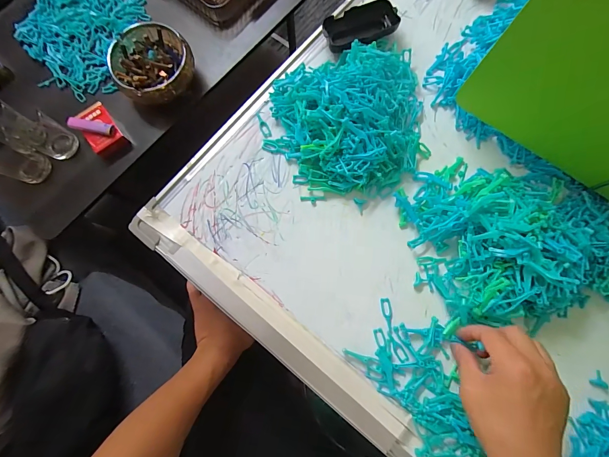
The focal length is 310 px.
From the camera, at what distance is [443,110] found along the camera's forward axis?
0.442 metres

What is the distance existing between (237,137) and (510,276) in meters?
0.387

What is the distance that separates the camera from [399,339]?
1.219 feet

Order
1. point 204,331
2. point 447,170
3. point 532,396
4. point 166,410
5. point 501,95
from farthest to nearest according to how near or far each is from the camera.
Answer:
point 501,95 > point 204,331 > point 447,170 > point 166,410 > point 532,396

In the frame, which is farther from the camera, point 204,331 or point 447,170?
point 204,331

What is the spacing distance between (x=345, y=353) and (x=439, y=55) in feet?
1.462

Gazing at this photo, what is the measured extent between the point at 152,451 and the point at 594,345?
0.508 meters

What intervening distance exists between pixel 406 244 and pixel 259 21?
0.553 m

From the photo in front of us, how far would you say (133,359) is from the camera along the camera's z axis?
22.79 inches

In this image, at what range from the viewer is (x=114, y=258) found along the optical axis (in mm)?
658

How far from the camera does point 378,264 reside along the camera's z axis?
1.291 feet

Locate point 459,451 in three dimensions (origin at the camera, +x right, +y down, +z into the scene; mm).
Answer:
(174, 250, 344)

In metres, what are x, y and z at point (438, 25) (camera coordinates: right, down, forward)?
(0.207, -0.312, 0.474)

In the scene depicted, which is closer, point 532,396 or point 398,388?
point 532,396

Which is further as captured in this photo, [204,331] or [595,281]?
[204,331]

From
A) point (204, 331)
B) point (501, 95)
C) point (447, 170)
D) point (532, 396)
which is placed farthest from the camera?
point (501, 95)

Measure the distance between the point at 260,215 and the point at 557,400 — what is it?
356 mm

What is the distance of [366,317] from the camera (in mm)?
382

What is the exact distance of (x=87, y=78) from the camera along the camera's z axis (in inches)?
23.07

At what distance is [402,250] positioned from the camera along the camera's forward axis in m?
0.396

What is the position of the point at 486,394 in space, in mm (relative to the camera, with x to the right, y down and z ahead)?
(169, 154, 284)

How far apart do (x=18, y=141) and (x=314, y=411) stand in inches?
26.16

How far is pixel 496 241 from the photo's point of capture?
0.355 metres
